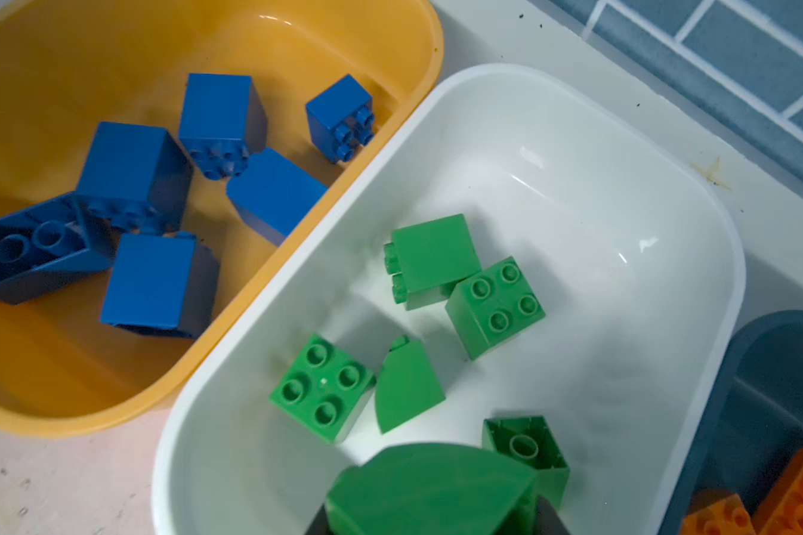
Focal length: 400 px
If the photo is rotated 180 degrees, on which side of the blue brick at 164,278 does the green brick at 494,308 appear, right or left?
A) left B) right
Answer: A
Suppose I rotate this shot 90° clockwise to make it portrait. Will the green brick at 494,308 sit higher or lower in the frame than the blue brick at 164,278?
A) higher B) lower
Answer: B
